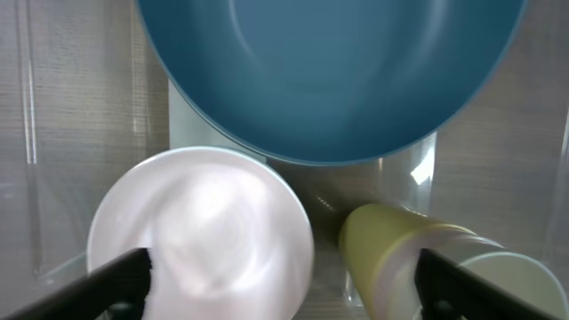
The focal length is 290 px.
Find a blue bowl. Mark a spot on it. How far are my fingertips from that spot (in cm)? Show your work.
Where the fingertips would meet: pixel (282, 262), depth ≈ 9.5 cm
Blue bowl: pixel (324, 79), depth ≈ 20.9 cm
Forward = object depth − fingertip depth = 20.9 − 9.5 = 11.4 cm
Right of the fingertips ≈ 3.0 cm
Down from the fingertips ≈ -9.2 cm
Straight-line distance = √(forward² + right² + down²) = √(11.4² + 3.0² + (-9.2)²) = 15.0 cm
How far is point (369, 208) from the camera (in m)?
0.219
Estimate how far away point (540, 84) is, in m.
0.251
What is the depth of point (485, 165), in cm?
25.3
